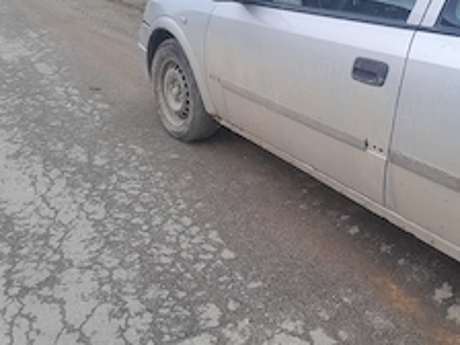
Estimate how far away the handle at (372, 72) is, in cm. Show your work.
Edges: (352, 67), (387, 76)
Actual size ≈ 12.0 cm
Apparent size = √((387 - 352)² + (76 - 67)²) = 36 px
Focal length ≈ 620 px
Depth = focal length · actual size / apparent size = 620 · 12.0 / 36 = 206.7 cm
